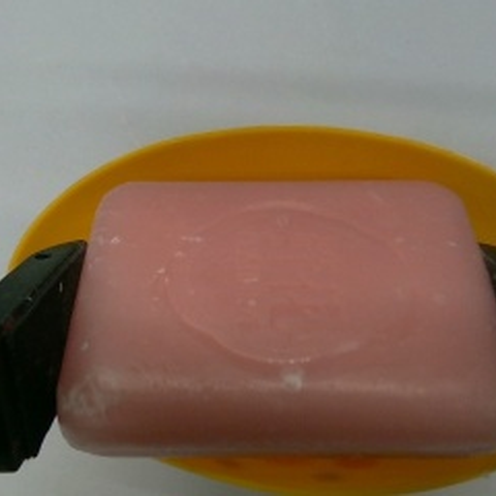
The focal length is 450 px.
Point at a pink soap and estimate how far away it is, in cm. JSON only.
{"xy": [288, 331], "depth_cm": 7.1}
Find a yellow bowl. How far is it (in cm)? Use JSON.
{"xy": [255, 153], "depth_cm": 10.6}
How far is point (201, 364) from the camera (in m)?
0.07
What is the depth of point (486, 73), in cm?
16.1
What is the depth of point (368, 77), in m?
0.17
